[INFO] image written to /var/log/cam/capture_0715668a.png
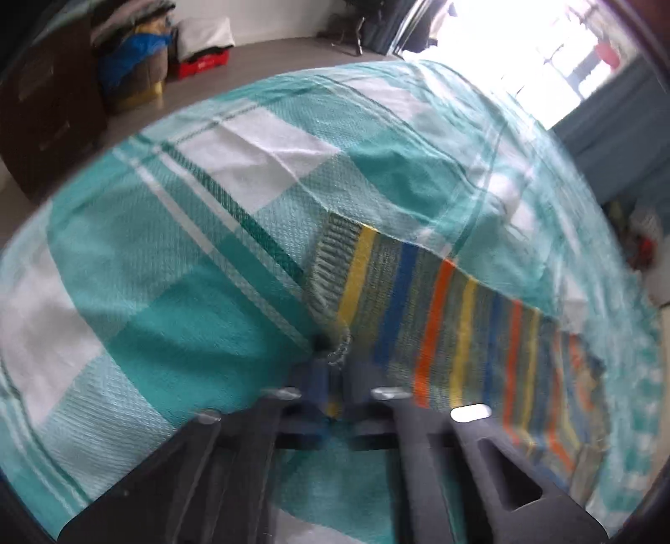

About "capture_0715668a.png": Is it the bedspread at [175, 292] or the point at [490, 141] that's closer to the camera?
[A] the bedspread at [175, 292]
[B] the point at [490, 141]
A
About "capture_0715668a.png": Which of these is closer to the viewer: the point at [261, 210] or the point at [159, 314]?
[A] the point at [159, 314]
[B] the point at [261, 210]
A
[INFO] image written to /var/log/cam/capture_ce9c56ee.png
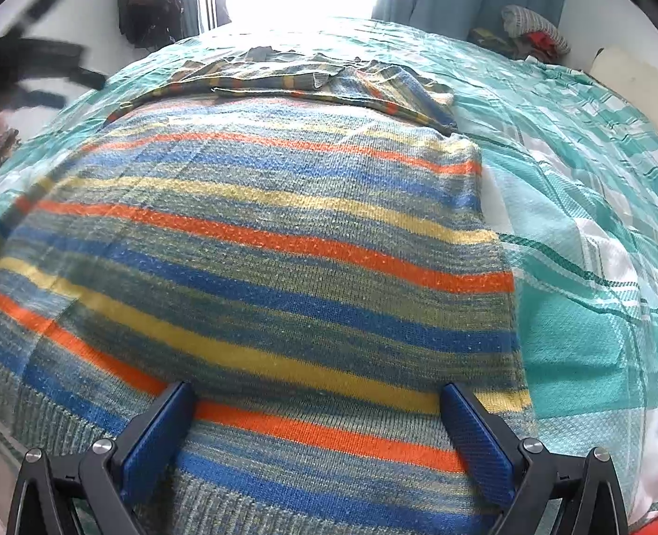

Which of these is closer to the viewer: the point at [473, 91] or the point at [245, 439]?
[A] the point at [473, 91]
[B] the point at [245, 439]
B
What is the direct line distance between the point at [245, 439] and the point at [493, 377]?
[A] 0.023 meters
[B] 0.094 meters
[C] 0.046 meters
B
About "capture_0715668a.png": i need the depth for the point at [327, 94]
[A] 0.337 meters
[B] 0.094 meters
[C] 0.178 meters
C
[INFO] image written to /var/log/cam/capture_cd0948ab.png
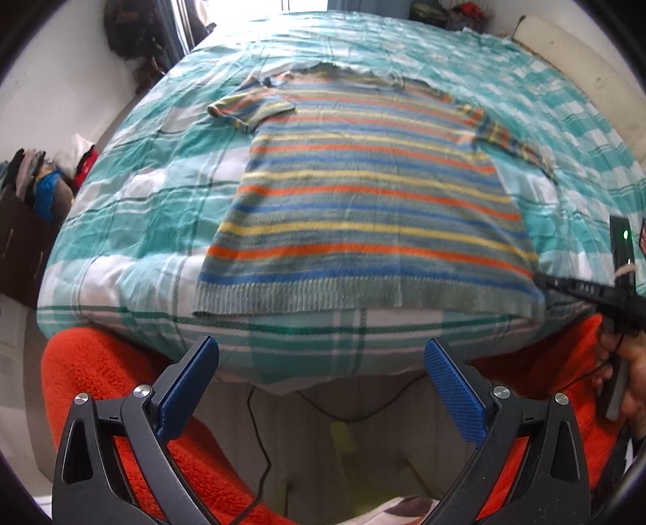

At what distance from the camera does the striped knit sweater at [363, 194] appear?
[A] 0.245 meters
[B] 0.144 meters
A
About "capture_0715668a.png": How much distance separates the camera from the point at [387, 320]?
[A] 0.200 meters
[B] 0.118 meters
B
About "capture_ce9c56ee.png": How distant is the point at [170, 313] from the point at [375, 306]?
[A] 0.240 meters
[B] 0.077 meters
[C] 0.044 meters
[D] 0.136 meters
B
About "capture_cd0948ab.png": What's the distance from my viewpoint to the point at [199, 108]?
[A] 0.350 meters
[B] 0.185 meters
A
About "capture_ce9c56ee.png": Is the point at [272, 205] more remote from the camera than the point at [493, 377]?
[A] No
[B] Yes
B
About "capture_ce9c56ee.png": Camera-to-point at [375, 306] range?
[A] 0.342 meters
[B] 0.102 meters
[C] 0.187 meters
B
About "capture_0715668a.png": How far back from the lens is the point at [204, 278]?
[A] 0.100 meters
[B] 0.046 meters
A
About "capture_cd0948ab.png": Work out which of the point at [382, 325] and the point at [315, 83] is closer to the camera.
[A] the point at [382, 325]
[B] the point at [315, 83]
A
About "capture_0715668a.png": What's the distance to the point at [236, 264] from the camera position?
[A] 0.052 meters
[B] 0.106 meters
B
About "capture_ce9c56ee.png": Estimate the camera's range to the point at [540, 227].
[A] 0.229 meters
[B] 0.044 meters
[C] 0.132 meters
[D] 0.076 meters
C
